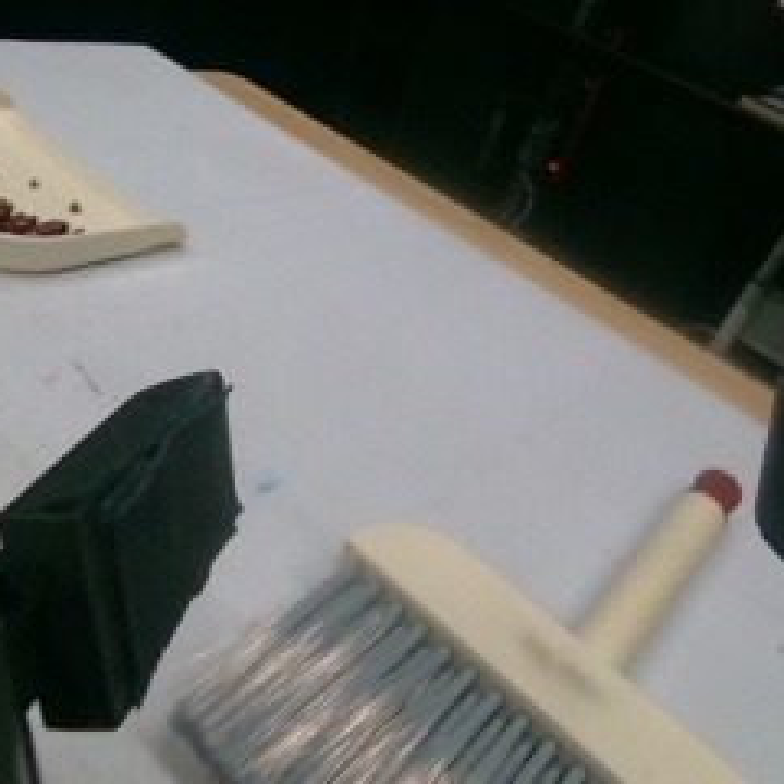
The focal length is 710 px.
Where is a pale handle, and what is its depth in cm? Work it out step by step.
Location: (615, 628)
Edges: (635, 552), (681, 588)
Span in the image = √((681 - 635)² + (588 - 552)²) = 58 px
Real span ≈ 2.0 cm
Distance = focal length · real span / span in the image = 710 · 2.0 / 58 = 24.5 cm
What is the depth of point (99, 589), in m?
0.066
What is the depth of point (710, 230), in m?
1.635
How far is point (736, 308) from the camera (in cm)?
158.1
